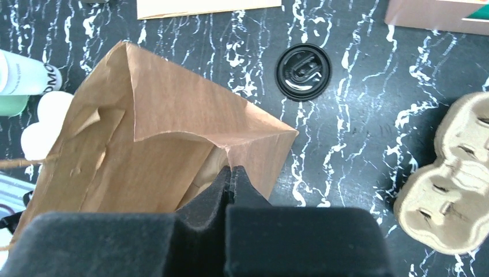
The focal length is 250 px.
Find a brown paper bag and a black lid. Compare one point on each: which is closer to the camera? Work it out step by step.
Brown paper bag: at (158, 126), depth ~ 17.8 cm
Black lid: at (303, 70), depth ~ 38.7 cm
Depths: 17.8 < 38.7
Closer to the camera: brown paper bag
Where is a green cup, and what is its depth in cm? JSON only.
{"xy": [12, 102], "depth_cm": 52.6}
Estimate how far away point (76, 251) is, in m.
0.030
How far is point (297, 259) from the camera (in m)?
0.029
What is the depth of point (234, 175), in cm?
12.4
